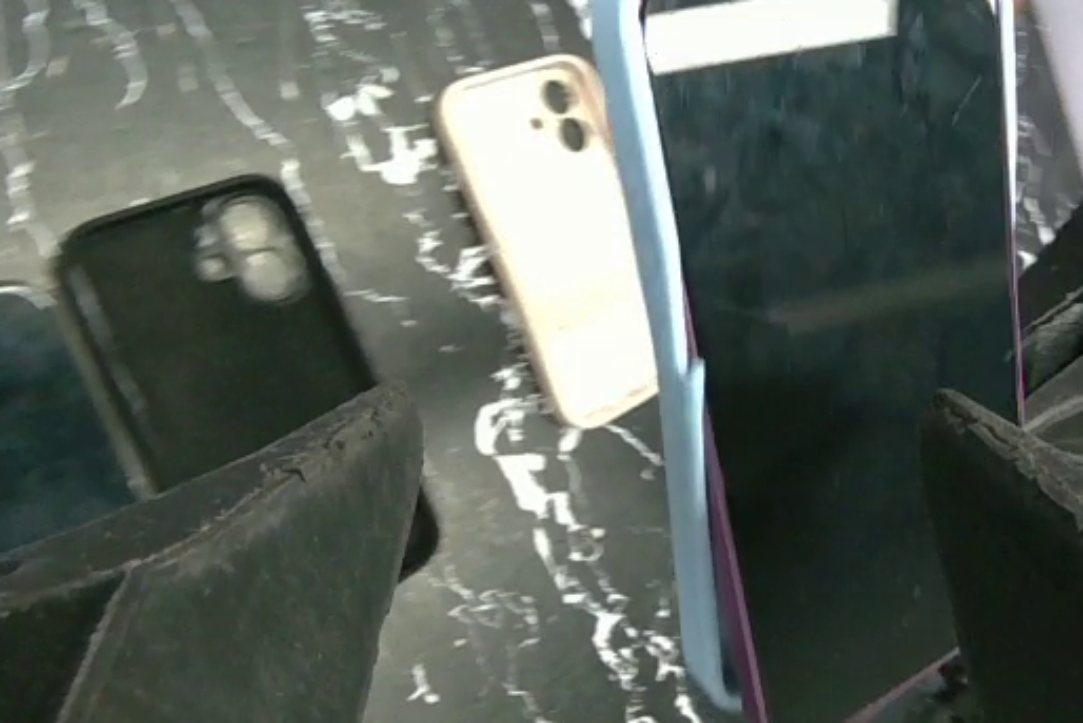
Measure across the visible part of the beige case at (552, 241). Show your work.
Actual size ≈ 15.5 cm
Opposite edges: (509, 68), (598, 424)
Apparent size = √((598 − 509)² + (424 − 68)²) = 367 px
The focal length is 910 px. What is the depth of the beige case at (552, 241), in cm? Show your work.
Distance from the camera = focal length × actual size ÷ apparent size = 910 × 15.5 ÷ 367 = 38.4 cm
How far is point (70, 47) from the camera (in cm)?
28.5
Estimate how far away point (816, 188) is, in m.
0.142
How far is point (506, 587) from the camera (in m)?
0.357
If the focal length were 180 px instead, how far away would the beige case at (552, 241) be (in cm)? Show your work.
Distance from the camera = focal length × actual size ÷ apparent size = 180 × 15.5 ÷ 367 = 7.6 cm
